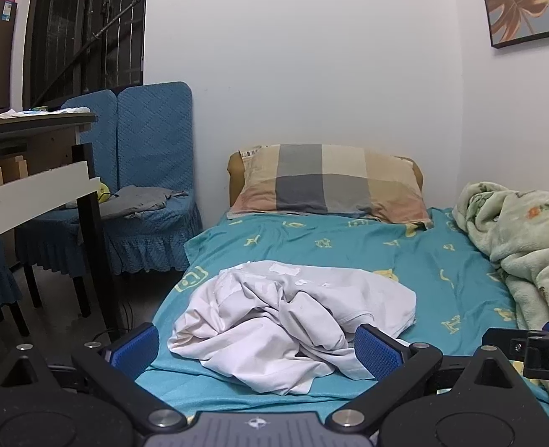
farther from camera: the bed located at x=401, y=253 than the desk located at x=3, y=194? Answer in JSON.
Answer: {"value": true}
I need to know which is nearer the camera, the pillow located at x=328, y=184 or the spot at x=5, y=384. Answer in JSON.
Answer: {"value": "spot at x=5, y=384"}
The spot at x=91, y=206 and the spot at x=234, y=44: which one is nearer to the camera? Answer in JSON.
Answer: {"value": "spot at x=91, y=206"}
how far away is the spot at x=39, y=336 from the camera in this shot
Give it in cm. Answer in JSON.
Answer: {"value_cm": 93.1}
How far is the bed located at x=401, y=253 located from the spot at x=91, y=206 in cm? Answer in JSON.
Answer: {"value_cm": 83.2}
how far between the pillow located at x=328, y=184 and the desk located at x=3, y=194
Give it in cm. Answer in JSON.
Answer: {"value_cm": 99.0}
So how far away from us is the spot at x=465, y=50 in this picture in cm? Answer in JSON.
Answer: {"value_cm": 117.9}
